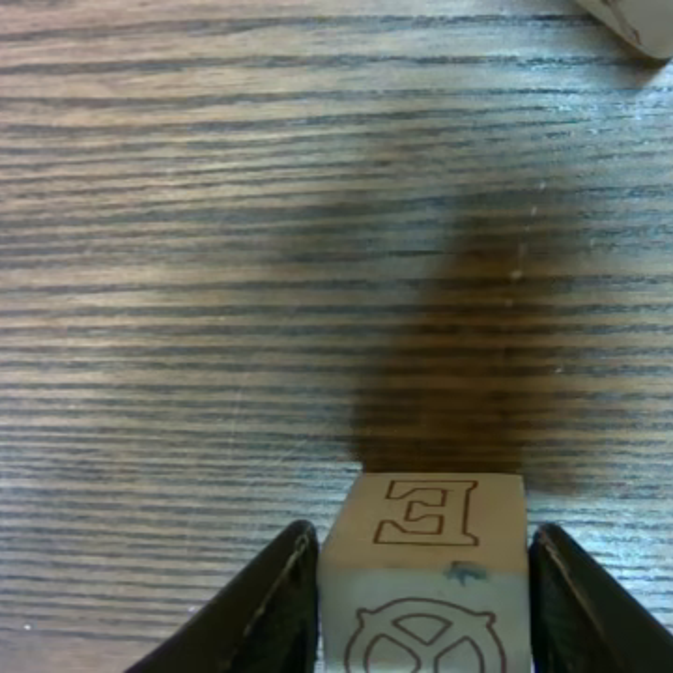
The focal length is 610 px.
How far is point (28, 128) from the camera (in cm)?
10.8
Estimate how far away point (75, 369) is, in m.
0.118
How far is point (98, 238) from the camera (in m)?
0.111
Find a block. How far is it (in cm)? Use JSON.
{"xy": [423, 578], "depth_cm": 8.3}
